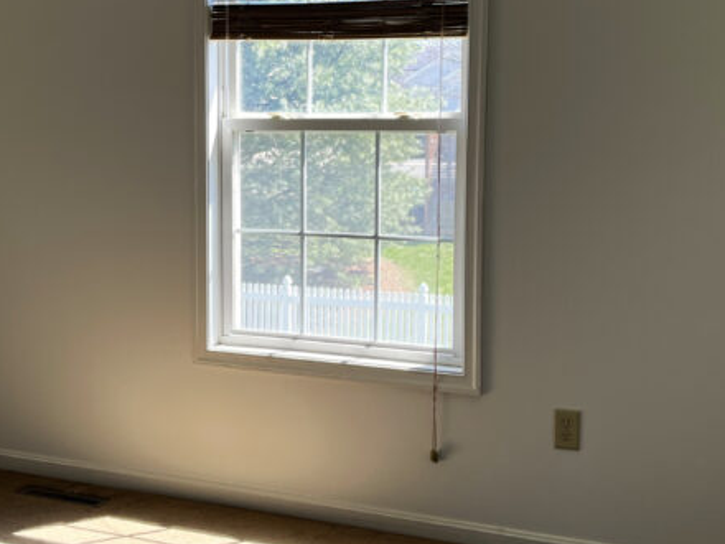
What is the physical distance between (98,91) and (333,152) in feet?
2.69

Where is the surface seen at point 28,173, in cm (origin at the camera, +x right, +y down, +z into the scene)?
(-114, -34, 330)

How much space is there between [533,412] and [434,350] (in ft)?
1.08

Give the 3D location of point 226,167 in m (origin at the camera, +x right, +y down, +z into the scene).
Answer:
(-0.44, -0.34, 3.14)

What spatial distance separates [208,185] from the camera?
3092 millimetres

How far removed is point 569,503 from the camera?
2881 millimetres

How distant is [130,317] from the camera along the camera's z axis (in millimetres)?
3247

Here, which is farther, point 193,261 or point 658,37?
point 193,261

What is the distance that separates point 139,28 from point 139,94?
0.69 feet

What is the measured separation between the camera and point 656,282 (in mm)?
2734

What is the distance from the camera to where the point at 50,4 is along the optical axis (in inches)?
126

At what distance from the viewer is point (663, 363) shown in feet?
9.05

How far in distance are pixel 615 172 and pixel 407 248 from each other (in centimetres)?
64

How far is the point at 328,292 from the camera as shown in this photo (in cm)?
311

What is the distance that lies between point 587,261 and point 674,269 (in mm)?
223

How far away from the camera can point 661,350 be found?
275 cm

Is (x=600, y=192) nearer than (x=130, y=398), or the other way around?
(x=600, y=192)

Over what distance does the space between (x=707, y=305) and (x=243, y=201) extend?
140 centimetres

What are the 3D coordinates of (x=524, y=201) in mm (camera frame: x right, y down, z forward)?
(450, -197, 2818)

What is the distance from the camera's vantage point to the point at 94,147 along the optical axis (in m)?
3.21
